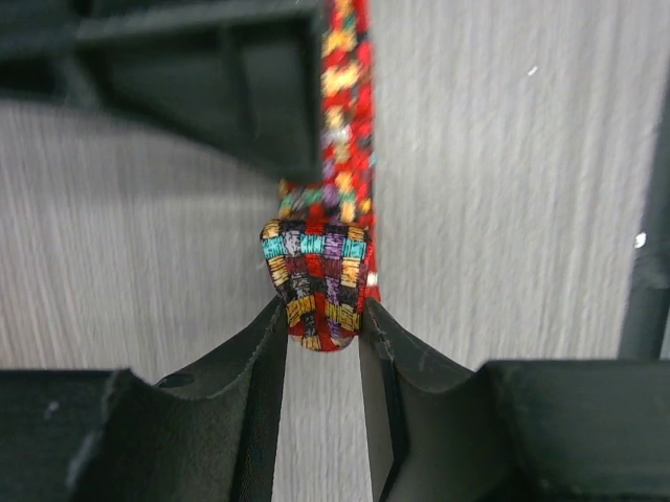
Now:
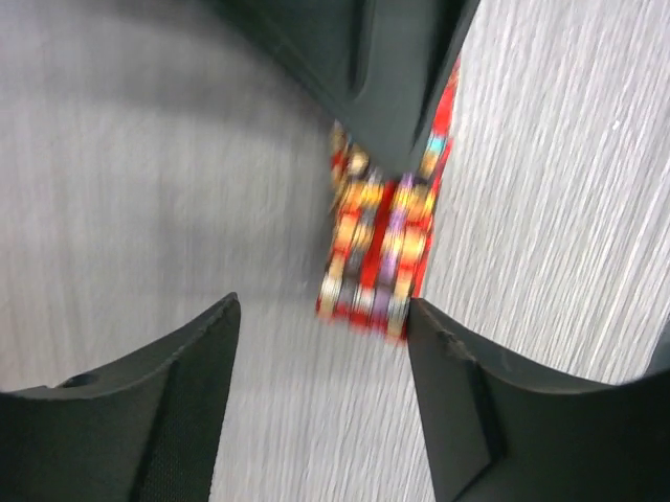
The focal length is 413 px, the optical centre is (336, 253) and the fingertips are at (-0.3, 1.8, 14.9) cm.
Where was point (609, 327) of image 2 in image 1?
[575, 275]
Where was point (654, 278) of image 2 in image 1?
[609, 217]
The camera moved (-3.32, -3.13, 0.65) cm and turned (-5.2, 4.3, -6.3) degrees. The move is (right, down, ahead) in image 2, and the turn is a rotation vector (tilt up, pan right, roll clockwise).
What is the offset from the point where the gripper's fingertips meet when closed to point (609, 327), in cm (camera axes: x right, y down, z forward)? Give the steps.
In image 1: (575, 275)
Lens distortion: small
Corrected for the turn = (575, 275) rotated by (5.2, -4.3, 6.3) degrees = (533, 261)
Parallax in x = 533 − 609 = -76 px
Pixels from centre = 533 − 336 = 197 px
Depth = (focal length × move right − pixels from centre × move ahead) / parallax = (413 × (-3.32) − 197 × 0.65) / (-76) = (-1371.16 − 128.05) / (-76) = -1499.21 / (-76) = 19.7 cm
Right of the camera ≈ 13.3 cm
Down from the camera ≈ 3.6 cm
Offset = (right, down, depth) − fingertips = (13.3, 3.6, 19.7) − (-0.3, 1.8, 14.9) = (13.6, 1.8, 4.8) cm
Is that point where the fingertips would close? no
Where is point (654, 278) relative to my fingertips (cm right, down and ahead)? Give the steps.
In image 1: (609, 217)
Lens distortion: small
Corrected for the turn = (609, 217) rotated by (5.2, -4.3, 6.3) degrees = (573, 209)
Parallax in x = 573 − 654 = -81 px
Pixels from centre = 573 − 336 = 237 px
Depth = (focal length × move right − pixels from centre × move ahead) / parallax = (413 × (-3.32) − 237 × 0.65) / (-81) = (-1371.16 − 154.05) / (-81) = -1525.21 / (-81) = 18.8 cm
Right of the camera ≈ 14.8 cm
Down from the camera ≈ 1.2 cm
Offset = (right, down, depth) − fingertips = (14.8, 1.2, 18.8) − (-0.3, 1.8, 14.9) = (15.1, -0.6, 3.9) cm
Is that point where the fingertips would close? no
